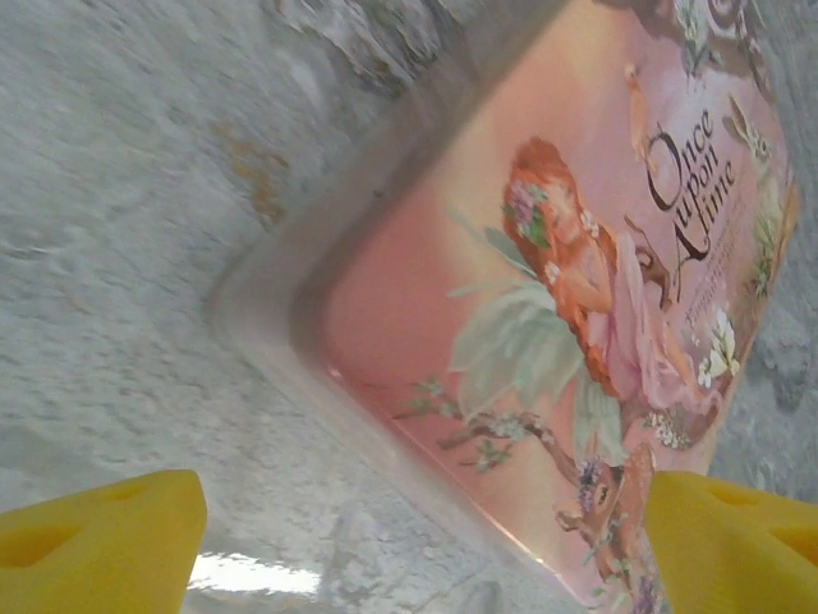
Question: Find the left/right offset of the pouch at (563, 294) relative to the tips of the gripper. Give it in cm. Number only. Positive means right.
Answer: 3.9

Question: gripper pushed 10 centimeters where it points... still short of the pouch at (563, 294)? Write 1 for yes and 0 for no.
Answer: 0

